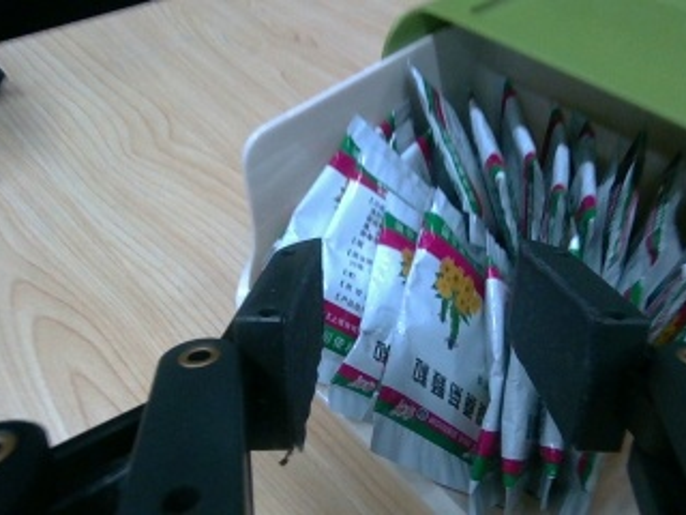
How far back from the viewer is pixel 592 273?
8.4 cm

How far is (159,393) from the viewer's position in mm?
62

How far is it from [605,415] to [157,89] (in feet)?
1.208

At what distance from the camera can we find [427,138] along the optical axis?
18.7cm

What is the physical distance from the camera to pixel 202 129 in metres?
0.325

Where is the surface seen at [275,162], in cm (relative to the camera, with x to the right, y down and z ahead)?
(-2.2, -3.1, 15.2)

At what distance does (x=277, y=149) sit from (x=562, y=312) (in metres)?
0.101

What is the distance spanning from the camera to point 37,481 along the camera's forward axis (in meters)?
0.054

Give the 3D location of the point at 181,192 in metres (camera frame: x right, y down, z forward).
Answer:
(-0.096, -0.039, 0.284)

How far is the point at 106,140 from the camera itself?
31.5cm

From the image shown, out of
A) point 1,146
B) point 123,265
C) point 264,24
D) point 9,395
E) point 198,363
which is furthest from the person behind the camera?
point 264,24

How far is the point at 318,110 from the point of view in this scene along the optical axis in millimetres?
153

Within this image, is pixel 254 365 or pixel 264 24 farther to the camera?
pixel 264 24

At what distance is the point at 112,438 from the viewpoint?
67 mm

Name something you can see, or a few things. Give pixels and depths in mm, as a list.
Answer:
- green lid [659, 65]: 147 mm

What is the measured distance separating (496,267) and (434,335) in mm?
28

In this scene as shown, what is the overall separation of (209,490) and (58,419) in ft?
0.612

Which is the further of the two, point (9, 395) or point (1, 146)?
point (1, 146)
